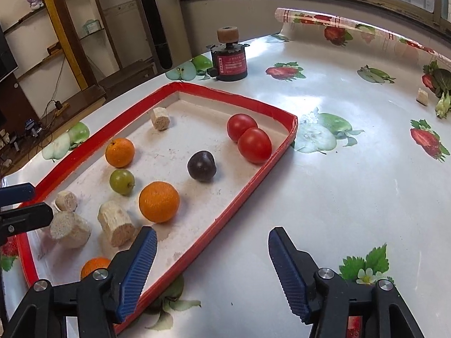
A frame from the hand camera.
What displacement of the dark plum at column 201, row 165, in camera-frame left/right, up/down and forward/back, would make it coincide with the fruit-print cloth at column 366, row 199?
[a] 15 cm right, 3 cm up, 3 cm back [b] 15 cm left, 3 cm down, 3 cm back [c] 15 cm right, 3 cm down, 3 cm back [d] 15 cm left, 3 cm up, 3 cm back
c
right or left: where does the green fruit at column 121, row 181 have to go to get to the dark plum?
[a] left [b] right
b
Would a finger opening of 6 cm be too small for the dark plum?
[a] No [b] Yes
a
